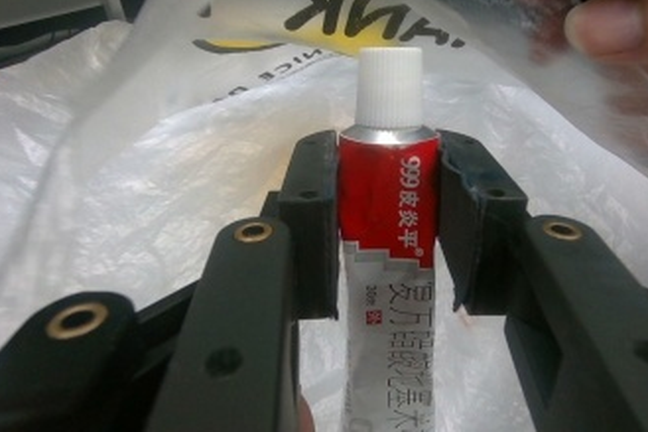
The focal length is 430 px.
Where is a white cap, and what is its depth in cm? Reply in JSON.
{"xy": [388, 79], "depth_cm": 10.0}
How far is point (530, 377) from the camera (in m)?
0.072
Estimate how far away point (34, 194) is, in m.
0.236
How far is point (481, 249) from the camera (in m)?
0.082
